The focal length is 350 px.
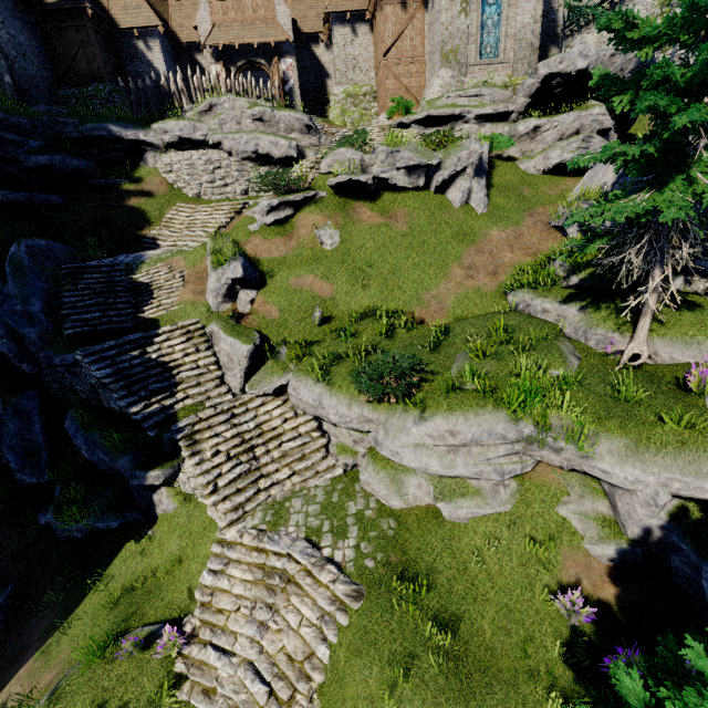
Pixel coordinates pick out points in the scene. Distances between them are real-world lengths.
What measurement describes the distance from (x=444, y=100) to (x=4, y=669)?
1185 inches

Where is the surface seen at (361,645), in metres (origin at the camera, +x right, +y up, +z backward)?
(0.13, -5.42, -6.58)

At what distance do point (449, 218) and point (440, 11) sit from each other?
556 inches

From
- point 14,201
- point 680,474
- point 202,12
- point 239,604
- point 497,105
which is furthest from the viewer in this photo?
point 202,12

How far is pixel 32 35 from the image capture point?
21031 millimetres

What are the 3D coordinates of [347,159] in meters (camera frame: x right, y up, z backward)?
(-0.27, 8.62, -15.71)

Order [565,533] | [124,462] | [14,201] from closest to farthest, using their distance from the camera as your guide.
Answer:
[565,533]
[124,462]
[14,201]

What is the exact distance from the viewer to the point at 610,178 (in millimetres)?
13656

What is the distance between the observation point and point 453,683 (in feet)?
19.7

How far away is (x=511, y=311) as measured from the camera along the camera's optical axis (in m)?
12.5

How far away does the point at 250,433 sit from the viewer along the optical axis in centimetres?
1128

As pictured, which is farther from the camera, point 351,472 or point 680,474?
point 351,472

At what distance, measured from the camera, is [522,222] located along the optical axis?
15883 mm

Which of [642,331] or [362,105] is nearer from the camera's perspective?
[642,331]

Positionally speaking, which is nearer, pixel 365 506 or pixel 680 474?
pixel 680 474

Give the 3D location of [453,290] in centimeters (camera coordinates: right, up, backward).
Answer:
(397, 255, -1421)

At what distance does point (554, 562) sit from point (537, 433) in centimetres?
256

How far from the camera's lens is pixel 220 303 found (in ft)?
46.1

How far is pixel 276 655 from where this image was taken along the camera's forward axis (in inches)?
289

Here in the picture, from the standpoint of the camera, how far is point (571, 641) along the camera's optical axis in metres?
6.29

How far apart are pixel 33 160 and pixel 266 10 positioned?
18.8 m

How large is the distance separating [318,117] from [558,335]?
2486 cm

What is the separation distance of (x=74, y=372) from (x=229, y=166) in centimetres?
1432
